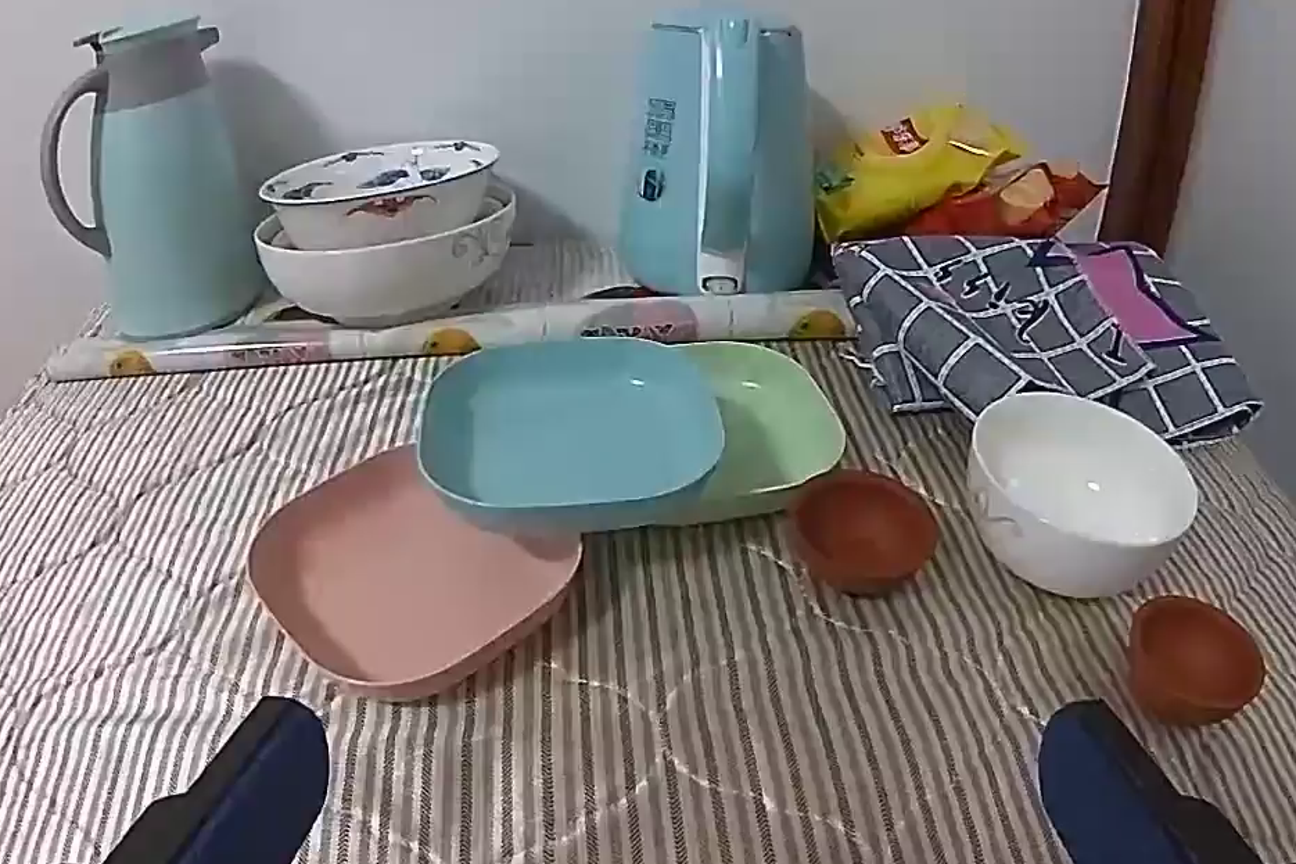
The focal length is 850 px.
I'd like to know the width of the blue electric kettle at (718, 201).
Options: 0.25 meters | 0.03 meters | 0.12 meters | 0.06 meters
0.12 meters
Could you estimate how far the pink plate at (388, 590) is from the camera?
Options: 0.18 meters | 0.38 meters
0.38 meters
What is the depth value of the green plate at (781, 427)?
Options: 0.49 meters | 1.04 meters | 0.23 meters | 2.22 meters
0.49 meters
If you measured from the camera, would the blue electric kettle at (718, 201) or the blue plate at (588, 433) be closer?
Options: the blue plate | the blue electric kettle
the blue plate
